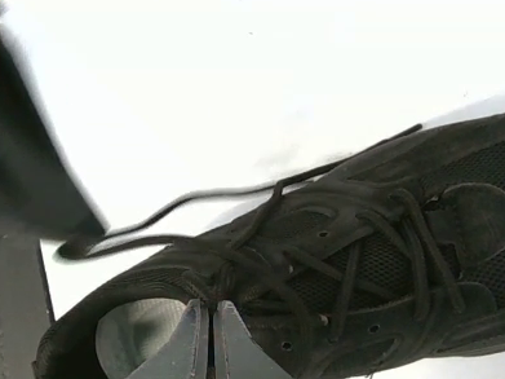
How far does the arm still need to advance before the fingertips are even with the shoe at pixel [466, 239]?
1.4in
Which way is the shoe at pixel [466, 239], left or right of the gripper jaws?
right
